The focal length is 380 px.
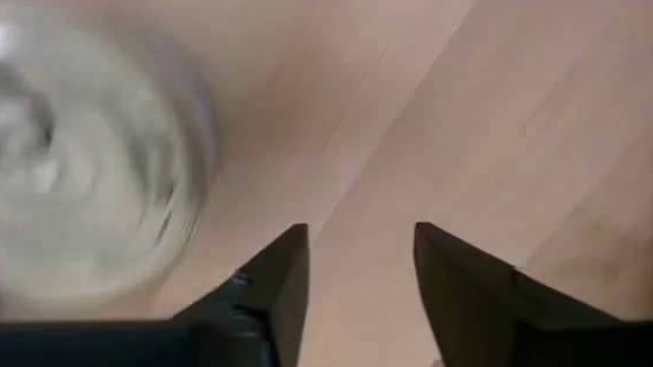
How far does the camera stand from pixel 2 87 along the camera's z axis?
123mm

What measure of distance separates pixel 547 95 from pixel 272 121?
10.6 centimetres

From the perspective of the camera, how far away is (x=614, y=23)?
138 mm

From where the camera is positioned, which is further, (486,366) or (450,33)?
(450,33)

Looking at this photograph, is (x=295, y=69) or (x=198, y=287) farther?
(x=198, y=287)

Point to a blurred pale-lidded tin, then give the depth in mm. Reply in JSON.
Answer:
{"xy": [67, 157], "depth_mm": 134}

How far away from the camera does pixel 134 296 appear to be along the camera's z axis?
0.527 feet

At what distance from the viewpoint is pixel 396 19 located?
129mm

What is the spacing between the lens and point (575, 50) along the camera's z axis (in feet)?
0.460

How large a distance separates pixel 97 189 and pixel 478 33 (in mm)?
151

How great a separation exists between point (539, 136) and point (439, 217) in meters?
0.051

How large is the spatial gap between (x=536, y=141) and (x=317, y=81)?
3.61 inches

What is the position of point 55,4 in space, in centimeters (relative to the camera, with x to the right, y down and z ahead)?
(-8.6, -5.7, 11.5)

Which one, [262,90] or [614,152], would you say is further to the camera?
[614,152]

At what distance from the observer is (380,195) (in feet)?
0.507

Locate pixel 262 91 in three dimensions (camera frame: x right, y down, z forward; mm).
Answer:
(-23, -33, 133)

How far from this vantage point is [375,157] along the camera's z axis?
0.148 metres

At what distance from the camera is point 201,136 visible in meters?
0.137
